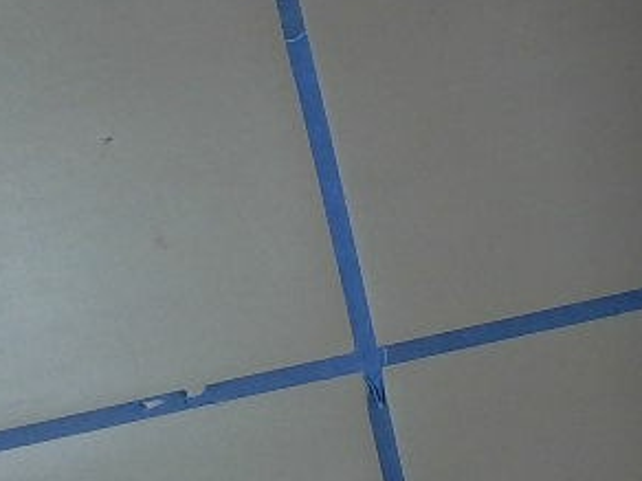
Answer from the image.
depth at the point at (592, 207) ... 0.471m
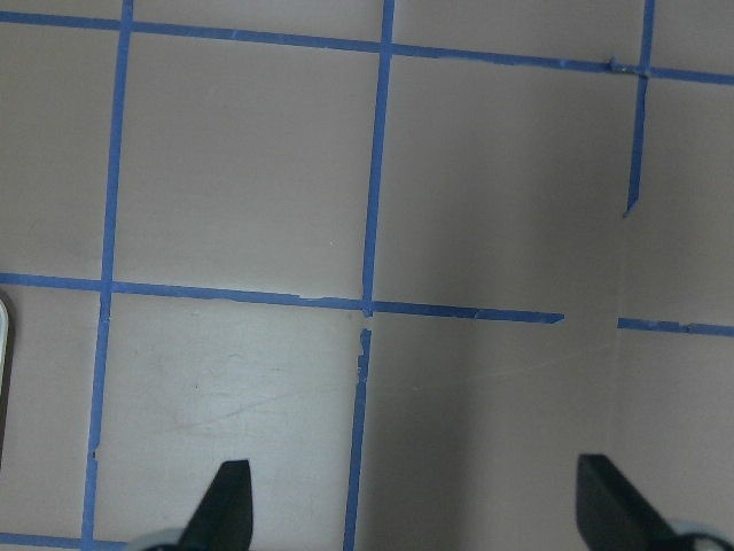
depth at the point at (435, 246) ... 0.499m
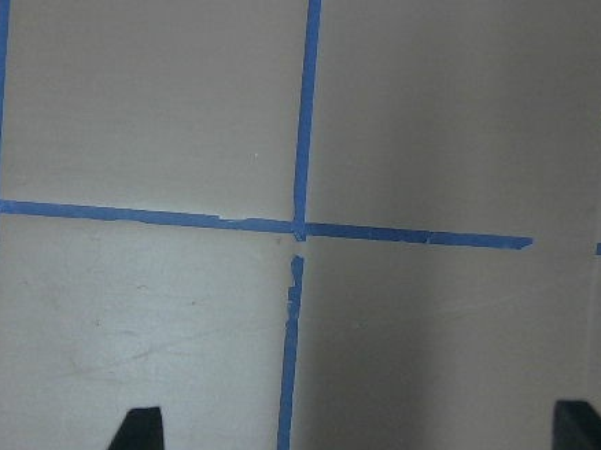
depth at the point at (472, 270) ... 0.507m
